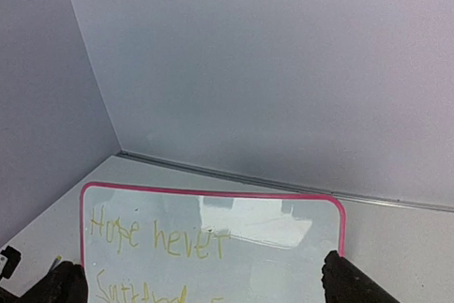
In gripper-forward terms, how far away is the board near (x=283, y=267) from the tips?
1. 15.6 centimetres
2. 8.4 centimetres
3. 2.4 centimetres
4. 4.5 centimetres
1. 15.6 centimetres

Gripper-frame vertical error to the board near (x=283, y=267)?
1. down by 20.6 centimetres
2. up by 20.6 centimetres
1. down by 20.6 centimetres

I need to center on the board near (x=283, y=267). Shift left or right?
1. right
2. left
1. right

